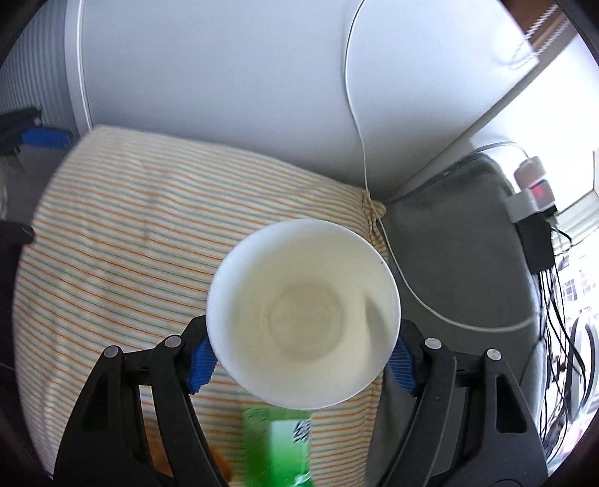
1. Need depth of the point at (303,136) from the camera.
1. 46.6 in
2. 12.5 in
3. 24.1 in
2. 12.5 in
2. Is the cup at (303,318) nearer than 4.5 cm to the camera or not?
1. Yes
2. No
2. No
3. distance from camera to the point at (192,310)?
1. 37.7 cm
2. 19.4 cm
2. 19.4 cm
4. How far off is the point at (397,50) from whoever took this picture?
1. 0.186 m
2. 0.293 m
1. 0.186 m
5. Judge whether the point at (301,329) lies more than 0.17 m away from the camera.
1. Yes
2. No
2. No
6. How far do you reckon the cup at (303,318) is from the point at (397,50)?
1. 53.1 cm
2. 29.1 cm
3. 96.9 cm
2. 29.1 cm
